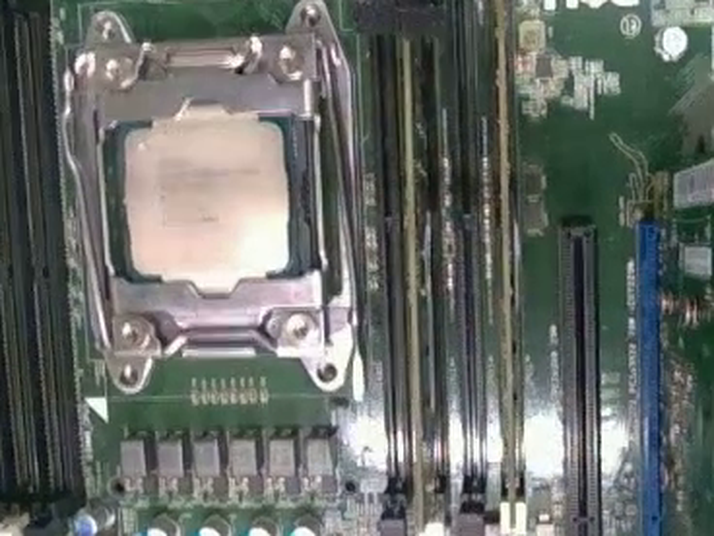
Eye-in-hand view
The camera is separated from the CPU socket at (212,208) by 207 millimeters.
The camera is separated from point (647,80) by 192 millimeters.
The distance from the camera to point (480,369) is 201 millimeters.
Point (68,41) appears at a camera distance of 219 millimeters.
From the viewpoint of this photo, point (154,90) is 210 millimeters away.
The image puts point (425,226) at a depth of 202 millimeters.
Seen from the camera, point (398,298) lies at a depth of 204 millimeters.
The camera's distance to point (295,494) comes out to 214 millimeters.
